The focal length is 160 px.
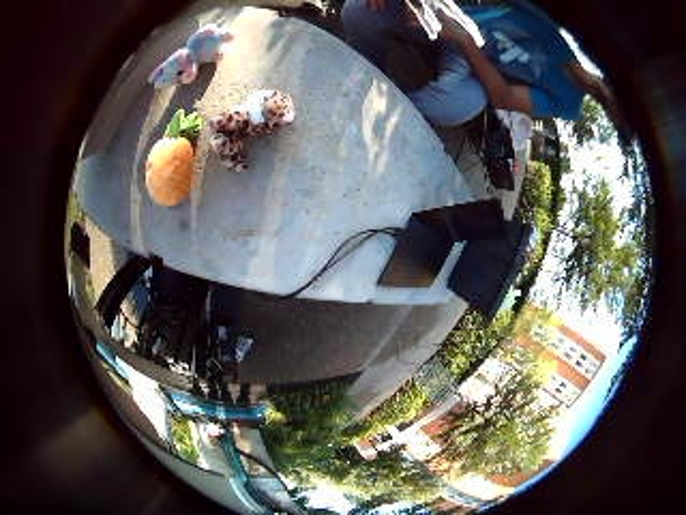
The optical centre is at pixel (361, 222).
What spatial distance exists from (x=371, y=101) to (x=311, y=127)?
15.5 cm

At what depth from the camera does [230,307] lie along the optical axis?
0.47 metres

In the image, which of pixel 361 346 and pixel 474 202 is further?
pixel 361 346

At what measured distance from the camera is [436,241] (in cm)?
56.0

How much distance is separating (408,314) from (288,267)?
71.67 inches

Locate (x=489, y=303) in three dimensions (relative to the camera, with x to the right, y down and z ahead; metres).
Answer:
(0.567, 0.286, 0.534)

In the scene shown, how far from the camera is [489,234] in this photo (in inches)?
17.94

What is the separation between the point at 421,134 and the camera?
38.6 cm

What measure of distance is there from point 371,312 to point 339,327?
32.2 centimetres

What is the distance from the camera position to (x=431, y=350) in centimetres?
310.7

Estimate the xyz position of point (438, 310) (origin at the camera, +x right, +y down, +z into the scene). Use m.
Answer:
(1.260, 1.139, 2.225)

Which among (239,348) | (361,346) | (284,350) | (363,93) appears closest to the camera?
(363,93)

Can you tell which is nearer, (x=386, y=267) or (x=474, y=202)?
(x=474, y=202)

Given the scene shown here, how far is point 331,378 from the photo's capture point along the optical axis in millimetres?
1539

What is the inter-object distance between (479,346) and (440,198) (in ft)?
14.19

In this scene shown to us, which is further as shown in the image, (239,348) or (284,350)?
(284,350)

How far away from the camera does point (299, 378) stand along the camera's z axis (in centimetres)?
128.2

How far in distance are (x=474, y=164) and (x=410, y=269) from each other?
1.47 meters

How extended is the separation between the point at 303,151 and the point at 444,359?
4.80m

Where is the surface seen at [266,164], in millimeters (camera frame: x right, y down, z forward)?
(-159, -127, 245)

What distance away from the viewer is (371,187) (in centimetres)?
36.6

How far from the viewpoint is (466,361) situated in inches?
109.62

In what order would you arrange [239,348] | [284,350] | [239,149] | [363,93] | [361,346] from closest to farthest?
[239,149], [363,93], [239,348], [284,350], [361,346]
